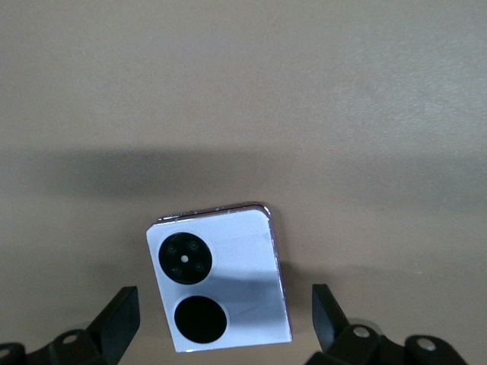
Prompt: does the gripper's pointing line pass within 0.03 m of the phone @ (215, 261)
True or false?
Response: true

